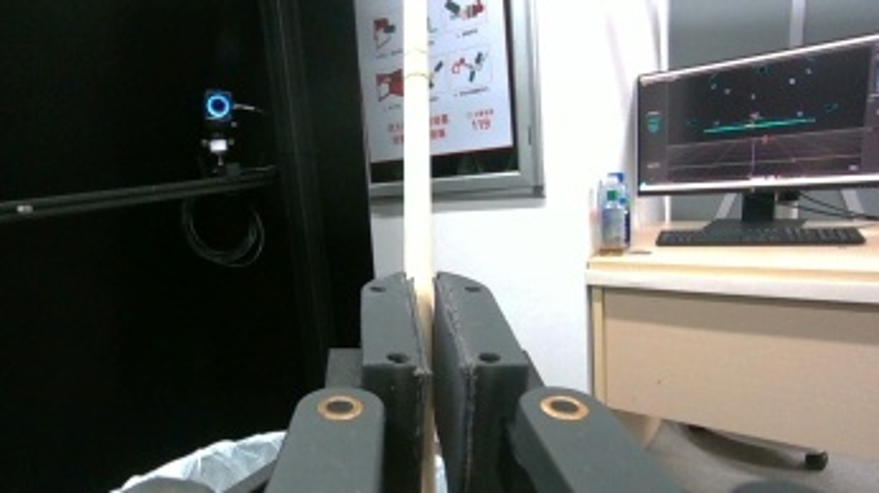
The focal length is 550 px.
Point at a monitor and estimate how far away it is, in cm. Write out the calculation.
Location: (768, 110)
Endpoints: (772, 53), (778, 185)
Span in pixels = √((778 − 772)² + (185 − 53)²) = 132 px
Real span ≈ 33.1 cm
Depth = focal length × real span / span in pixels = 550 × 33.1 / 132 = 137.9 cm
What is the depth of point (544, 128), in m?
1.39
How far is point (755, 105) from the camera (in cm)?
142.0
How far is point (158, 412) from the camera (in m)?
1.42
